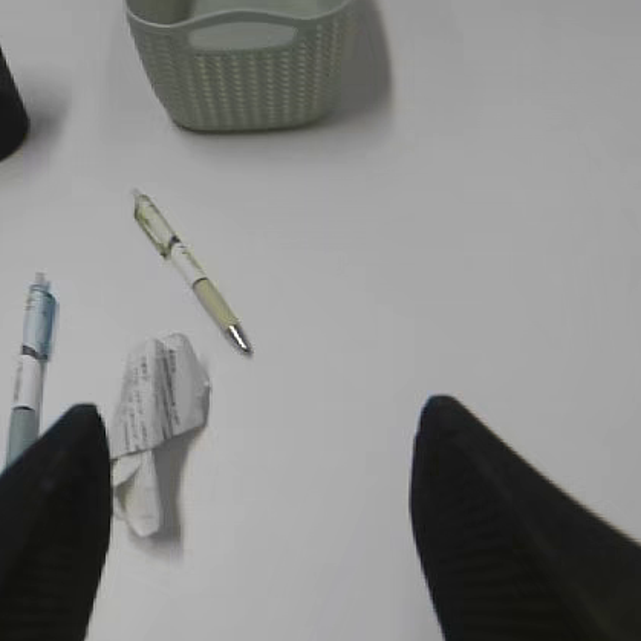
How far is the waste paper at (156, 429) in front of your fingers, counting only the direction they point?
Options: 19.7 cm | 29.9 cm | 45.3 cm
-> 19.7 cm
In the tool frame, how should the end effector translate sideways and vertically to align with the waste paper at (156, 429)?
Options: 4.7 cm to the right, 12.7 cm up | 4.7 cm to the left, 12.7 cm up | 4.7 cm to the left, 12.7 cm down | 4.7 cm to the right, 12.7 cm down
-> 4.7 cm to the left, 12.7 cm down
